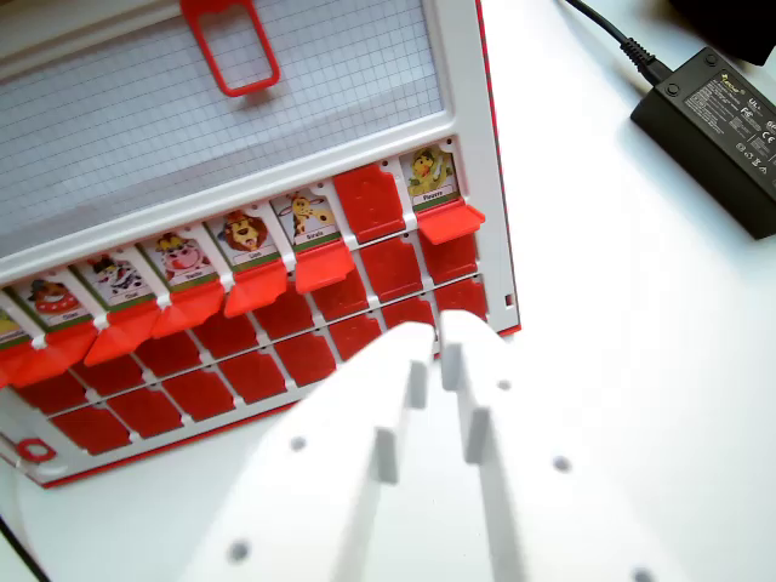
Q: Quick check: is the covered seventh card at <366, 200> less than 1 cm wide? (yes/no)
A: No.
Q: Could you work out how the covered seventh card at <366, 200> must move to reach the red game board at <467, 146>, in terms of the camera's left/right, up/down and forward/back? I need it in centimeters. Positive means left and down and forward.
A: (-4.5, -2.3, -0.5)
